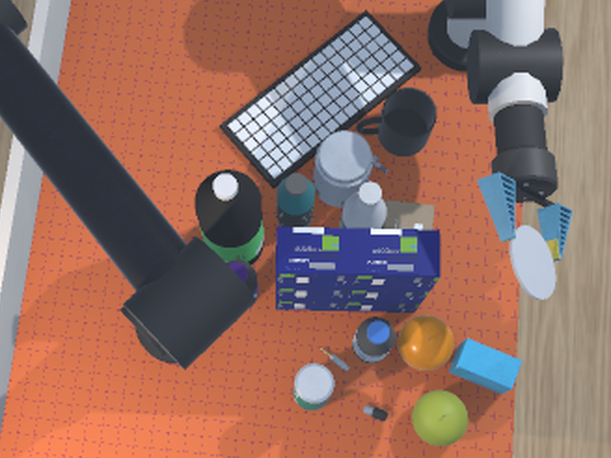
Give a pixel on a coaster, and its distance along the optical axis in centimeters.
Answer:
(533,263), 132.6 centimeters

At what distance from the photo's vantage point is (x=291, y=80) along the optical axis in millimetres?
1704

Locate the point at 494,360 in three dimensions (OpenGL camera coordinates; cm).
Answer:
(26.1, -18.1, -154.9)

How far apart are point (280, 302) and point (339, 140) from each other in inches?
9.67

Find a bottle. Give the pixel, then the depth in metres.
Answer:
(364, 209), 1.469 metres

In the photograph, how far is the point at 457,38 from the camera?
1.687 m

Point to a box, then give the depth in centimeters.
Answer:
(354, 269), 137.1 centimeters

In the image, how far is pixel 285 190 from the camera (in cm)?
152.7

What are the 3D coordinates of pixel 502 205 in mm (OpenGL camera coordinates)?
(229, 27, -1300)

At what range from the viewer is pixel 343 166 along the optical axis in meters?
1.547

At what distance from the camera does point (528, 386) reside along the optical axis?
2.309 m

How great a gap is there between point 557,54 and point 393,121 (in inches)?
14.54

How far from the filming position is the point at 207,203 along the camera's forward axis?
55.01 inches

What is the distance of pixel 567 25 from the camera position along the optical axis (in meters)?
2.505

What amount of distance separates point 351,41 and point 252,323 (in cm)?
46.8

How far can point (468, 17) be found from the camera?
156.9cm
